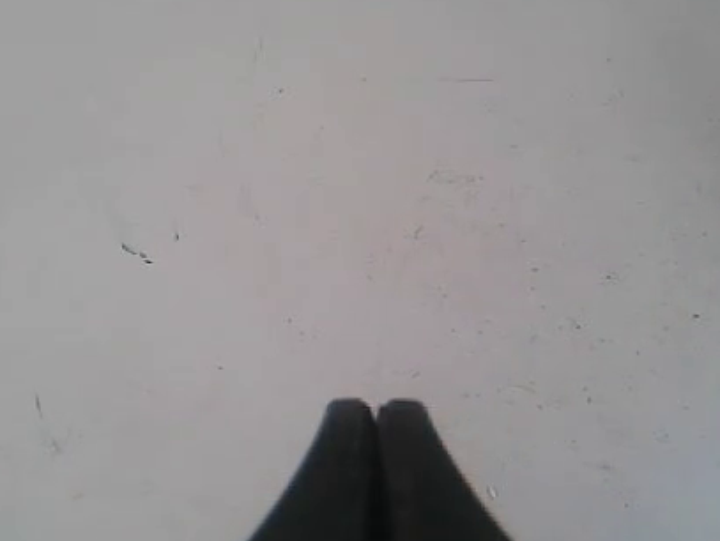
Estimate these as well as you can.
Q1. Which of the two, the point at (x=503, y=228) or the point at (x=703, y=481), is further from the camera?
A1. The point at (x=503, y=228).

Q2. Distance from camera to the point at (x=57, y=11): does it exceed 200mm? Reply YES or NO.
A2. YES.

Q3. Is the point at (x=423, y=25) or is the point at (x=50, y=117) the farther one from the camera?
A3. The point at (x=423, y=25).

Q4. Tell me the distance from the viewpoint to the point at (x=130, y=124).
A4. Roughly 338mm.

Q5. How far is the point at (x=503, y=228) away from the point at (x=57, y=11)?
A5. Roughly 222mm.

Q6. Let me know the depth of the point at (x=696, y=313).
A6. Roughly 317mm.

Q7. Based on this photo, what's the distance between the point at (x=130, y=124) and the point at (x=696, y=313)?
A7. Roughly 224mm.

